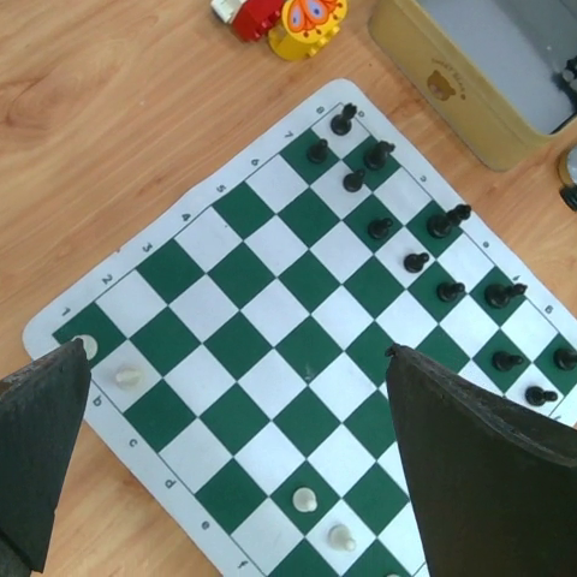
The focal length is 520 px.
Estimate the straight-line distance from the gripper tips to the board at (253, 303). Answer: Around 9.4 in.
